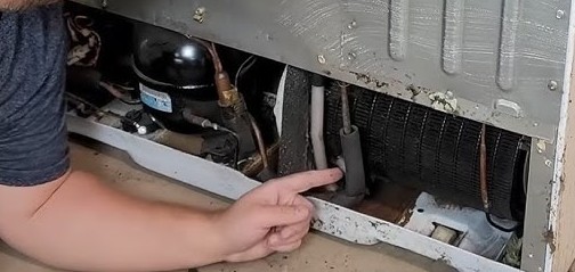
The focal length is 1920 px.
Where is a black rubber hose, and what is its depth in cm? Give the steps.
Position in the image: (351, 170)
Endpoints: (351, 206), (353, 125)
Size in pixels = √((353 − 351)² + (206 − 125)²) = 81 px
Actual size ≈ 11.4 cm
Distance = focal length × actual size ÷ size in pixels = 1920 × 11.4 ÷ 81 = 270.2 cm
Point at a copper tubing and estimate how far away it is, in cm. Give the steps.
Position in the image: (484, 170)
Endpoints: (483, 124), (485, 211)
Size in pixels = √((485 − 483)² + (211 − 124)²) = 87 px
Actual size ≈ 11.6 cm
Distance = focal length × actual size ÷ size in pixels = 1920 × 11.6 ÷ 87 = 256.0 cm
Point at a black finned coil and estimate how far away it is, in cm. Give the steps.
Position in the image: (432, 150)
Endpoints: (325, 109), (521, 184)
Size in pixels = √((521 − 325)² + (184 − 109)²) = 210 px
Actual size ≈ 28.9 cm
Distance = focal length × actual size ÷ size in pixels = 1920 × 28.9 ÷ 210 = 264.2 cm
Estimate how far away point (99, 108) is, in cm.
296.6
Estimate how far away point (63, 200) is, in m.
2.605
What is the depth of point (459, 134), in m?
2.601
